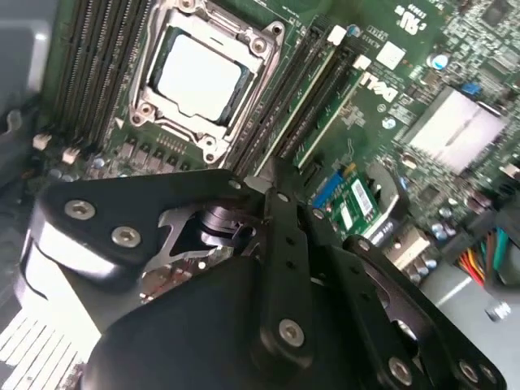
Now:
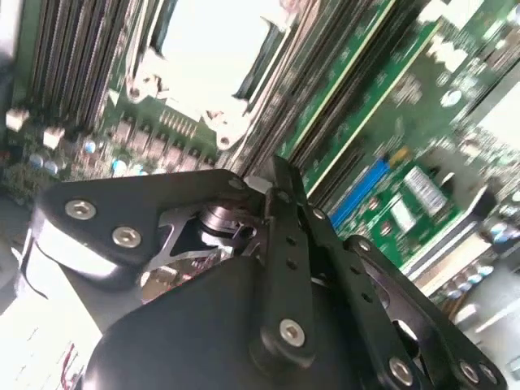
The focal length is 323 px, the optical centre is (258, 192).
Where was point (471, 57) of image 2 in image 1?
[401, 93]
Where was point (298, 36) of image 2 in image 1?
[264, 77]
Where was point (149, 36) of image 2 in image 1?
[147, 76]
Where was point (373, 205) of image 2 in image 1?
[328, 209]
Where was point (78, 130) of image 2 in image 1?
[90, 150]
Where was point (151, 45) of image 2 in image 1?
[149, 84]
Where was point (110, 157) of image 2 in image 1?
[116, 170]
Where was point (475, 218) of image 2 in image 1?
[390, 219]
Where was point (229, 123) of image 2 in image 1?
[213, 143]
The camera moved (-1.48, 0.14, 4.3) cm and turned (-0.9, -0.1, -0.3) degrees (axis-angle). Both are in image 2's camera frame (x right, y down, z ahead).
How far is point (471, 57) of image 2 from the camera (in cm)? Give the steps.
In image 1: (401, 93)
Lens distortion: small
Corrected for the turn = (401, 93) rotated by (0.9, 0.1, 0.3) degrees = (403, 88)
Parallax in x = 403 - 471 = -68 px
Pixels from centre = 403 - 258 = 145 px
Depth = (focal length * move right - pixels from centre * move ahead) / parallax = (323 * (-1.48) - 145 * 4.3) / (-68) = (-478.04 - 623.5) / (-68) = -1101.54 / (-68) = 16.2 cm
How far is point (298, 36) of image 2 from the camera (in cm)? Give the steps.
In image 1: (264, 77)
Lens distortion: small
Corrected for the turn = (264, 77) rotated by (0.9, 0.1, 0.3) degrees = (265, 71)
Parallax in y = 71 - 36 = 35 px
Pixels from centre = 71 - 192 = -121 px
Depth = (focal length * move down - pixels from centre * move ahead) / parallax = (323 * 0.14 - (-121) * 4.3) / 35 = (45.22 - (-520.3)) / 35 = 565.52 / 35 = 16.2 cm
